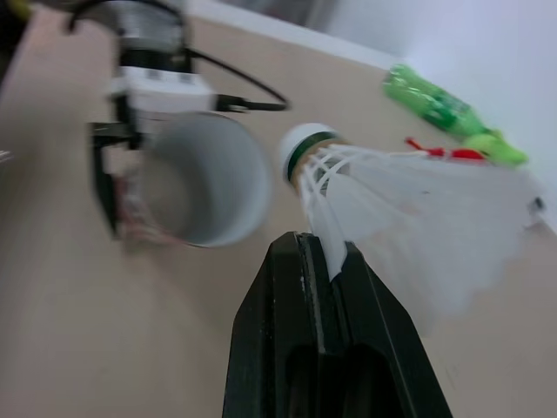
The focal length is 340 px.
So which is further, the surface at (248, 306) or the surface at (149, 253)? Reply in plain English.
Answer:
The surface at (149, 253) is farther.
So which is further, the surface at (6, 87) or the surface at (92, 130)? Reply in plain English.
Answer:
The surface at (6, 87) is farther.
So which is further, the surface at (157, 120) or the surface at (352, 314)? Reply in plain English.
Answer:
The surface at (157, 120) is farther.
